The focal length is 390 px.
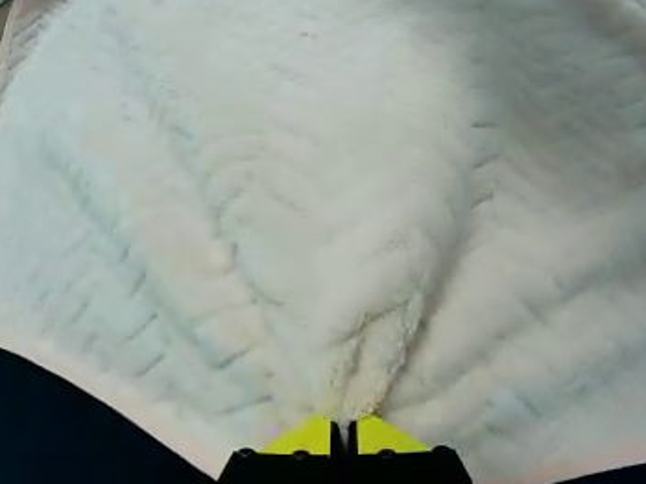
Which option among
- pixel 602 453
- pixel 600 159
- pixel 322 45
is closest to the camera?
pixel 602 453

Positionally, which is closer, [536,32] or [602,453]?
[602,453]

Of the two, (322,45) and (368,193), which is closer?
(368,193)

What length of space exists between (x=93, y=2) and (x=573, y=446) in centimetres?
41.8

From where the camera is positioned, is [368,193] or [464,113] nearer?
[368,193]

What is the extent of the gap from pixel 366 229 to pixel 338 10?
0.452ft

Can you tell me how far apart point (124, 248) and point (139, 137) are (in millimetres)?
64

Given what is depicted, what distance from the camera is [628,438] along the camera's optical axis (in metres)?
0.12

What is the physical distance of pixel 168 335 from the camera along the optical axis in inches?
5.62

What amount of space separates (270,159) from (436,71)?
9.1 centimetres

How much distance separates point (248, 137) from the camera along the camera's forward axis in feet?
0.58

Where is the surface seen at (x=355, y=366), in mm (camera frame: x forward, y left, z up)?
(120, -10, -40)

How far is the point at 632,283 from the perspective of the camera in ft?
0.46

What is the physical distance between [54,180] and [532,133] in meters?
0.27

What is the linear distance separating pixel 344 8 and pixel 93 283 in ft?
0.66

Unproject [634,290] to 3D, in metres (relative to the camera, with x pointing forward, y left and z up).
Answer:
(0.140, -0.145, -0.021)

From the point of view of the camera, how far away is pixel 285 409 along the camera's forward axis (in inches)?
4.85

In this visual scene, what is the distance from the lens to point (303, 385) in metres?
0.12

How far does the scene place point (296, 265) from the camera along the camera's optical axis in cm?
13.8

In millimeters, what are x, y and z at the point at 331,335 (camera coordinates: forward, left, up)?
(125, -3, -30)

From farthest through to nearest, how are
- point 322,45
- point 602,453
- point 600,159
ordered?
point 322,45, point 600,159, point 602,453

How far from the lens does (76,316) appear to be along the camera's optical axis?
0.582 ft

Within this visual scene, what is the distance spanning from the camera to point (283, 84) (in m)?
0.18
